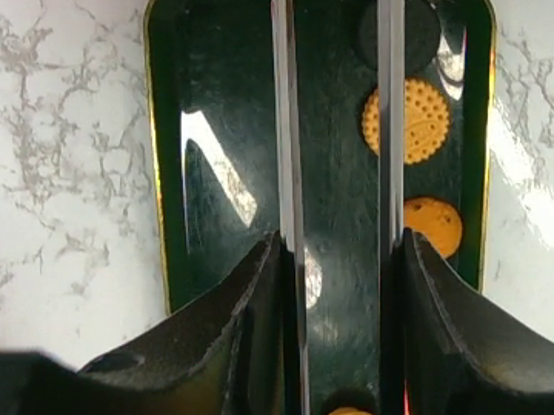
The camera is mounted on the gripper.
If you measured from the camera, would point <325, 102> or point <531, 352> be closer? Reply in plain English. Of point <531, 352> and point <325, 102>, the one nearer the lens is point <531, 352>.
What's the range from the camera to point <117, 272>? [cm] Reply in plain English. The estimated depth of point <117, 272> from the camera is 37.7 cm.
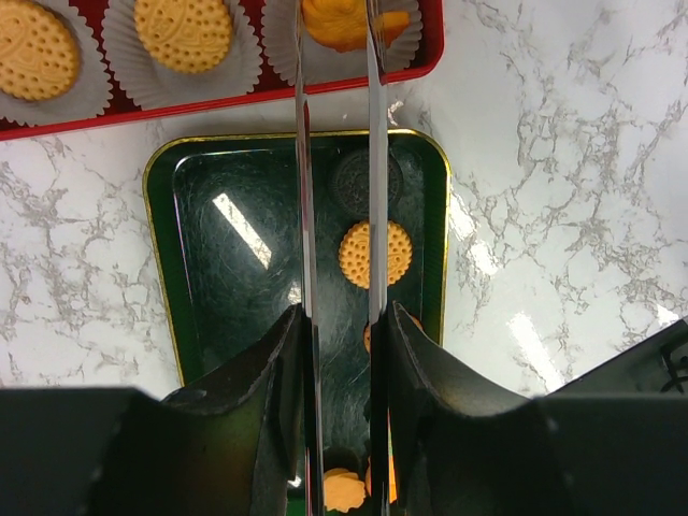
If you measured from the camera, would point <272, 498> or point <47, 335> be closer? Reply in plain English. Of point <47, 335> and point <272, 498>, the one nearer the lens is point <272, 498>.
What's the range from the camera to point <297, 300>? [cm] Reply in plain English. The estimated depth of point <297, 300> from the camera is 29.6 cm.
